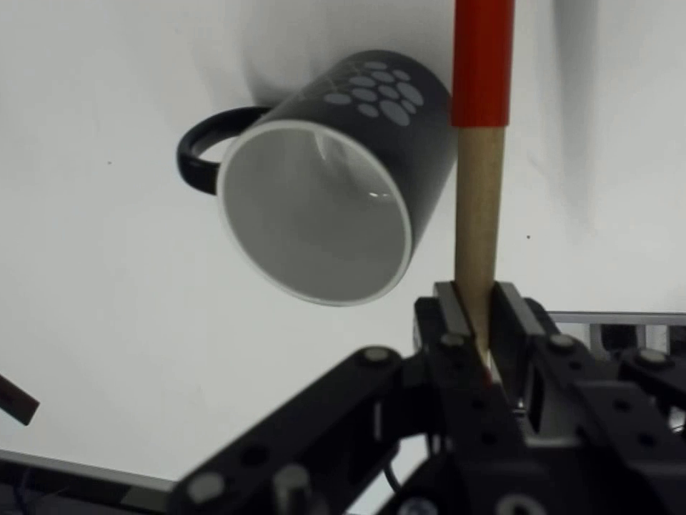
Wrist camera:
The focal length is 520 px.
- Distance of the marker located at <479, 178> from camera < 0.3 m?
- yes
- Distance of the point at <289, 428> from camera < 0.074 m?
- no
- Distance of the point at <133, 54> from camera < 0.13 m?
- no
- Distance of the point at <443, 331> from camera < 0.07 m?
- no
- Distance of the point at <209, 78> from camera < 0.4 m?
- yes
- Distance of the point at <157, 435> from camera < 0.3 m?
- no
